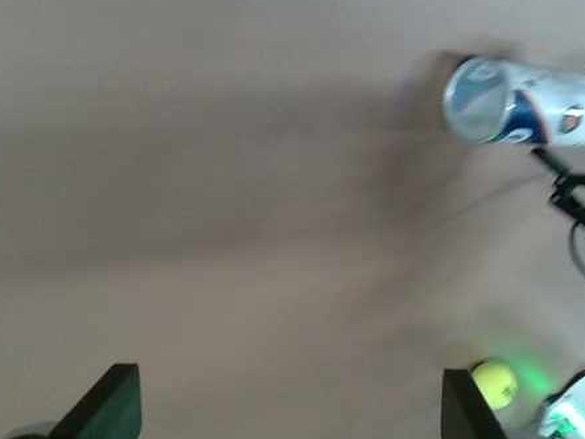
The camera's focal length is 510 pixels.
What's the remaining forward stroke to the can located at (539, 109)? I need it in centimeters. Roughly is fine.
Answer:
31 centimeters
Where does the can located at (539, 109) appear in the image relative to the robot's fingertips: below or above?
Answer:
Above
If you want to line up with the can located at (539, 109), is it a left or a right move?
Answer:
Right
